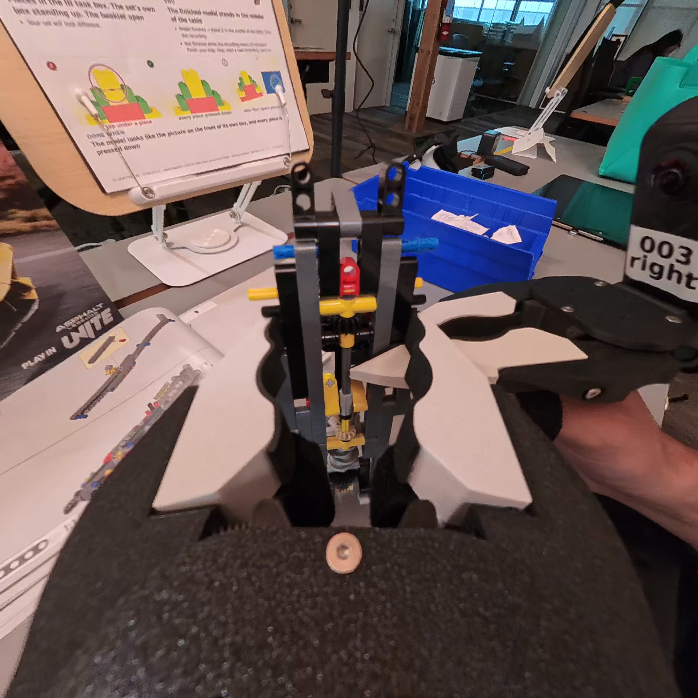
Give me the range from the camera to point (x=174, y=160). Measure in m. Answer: 0.341m
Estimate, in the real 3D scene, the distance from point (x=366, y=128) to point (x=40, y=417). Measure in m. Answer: 4.733m
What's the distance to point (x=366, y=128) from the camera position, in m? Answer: 3.902m
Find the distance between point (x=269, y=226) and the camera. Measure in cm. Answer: 56.1cm
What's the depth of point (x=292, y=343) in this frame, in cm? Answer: 12.7cm
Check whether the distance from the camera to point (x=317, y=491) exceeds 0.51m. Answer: no
